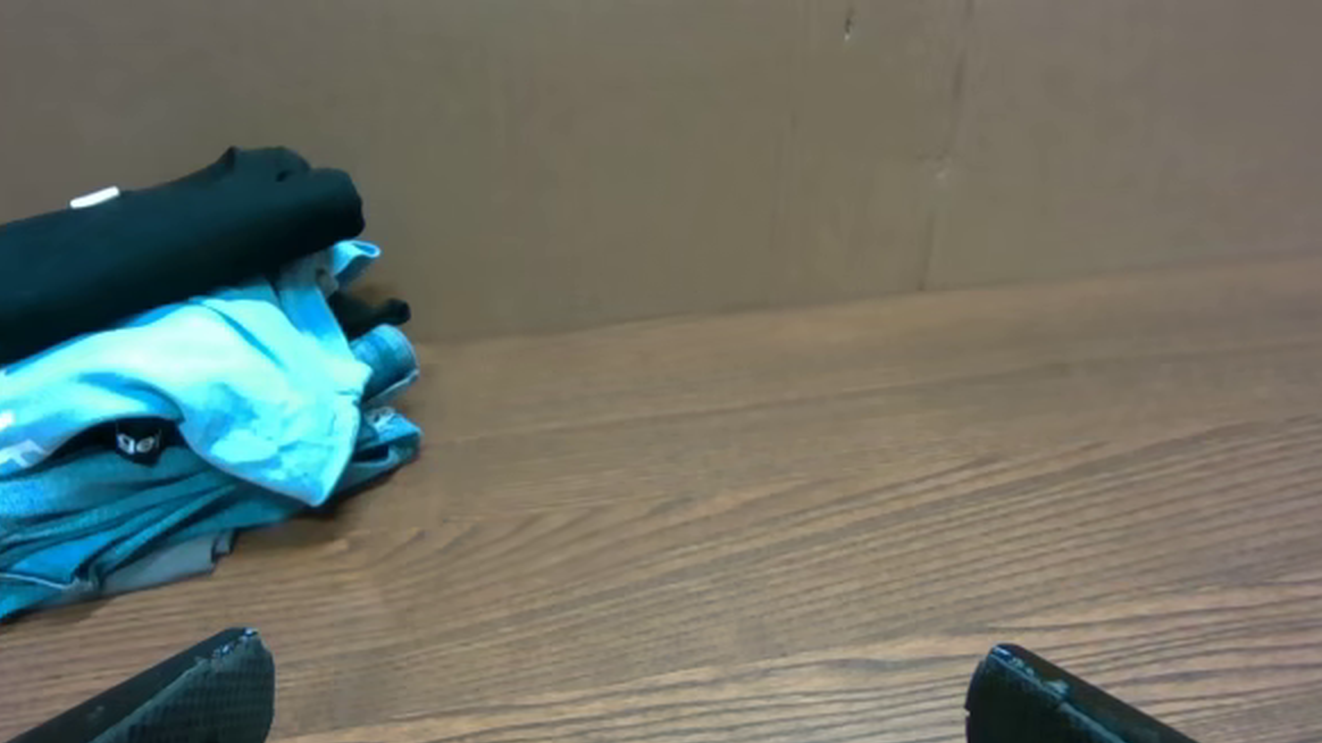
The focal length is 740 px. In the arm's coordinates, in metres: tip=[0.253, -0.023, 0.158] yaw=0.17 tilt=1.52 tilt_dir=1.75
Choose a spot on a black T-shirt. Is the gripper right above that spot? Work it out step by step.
Black T-shirt: at (114, 251)
Spot straight below the gripper: below the image
Error right in the image: about -0.250 m
Error up in the image: about 0.276 m
Image right, in the arm's axes = (cos(yaw), sin(yaw)) = (cos(0.17), sin(0.17)) = (0.986, 0.169)
Image up, in the arm's axes = (-sin(yaw), cos(yaw)) = (-0.169, 0.986)
Move = error right * image right + error up * image up = -0.250 * (0.986, 0.169) + 0.276 * (-0.169, 0.986) = (-0.293, 0.230) m
Goal = tip + move = (0.253, -0.023) + (-0.293, 0.230) = (-0.040, 0.207) m
Distance to move = sqrt((-0.293)^2 + 0.230^2) = 0.372 m
Lined up (within 0.02 m)? 0.372 >= 0.02, so no
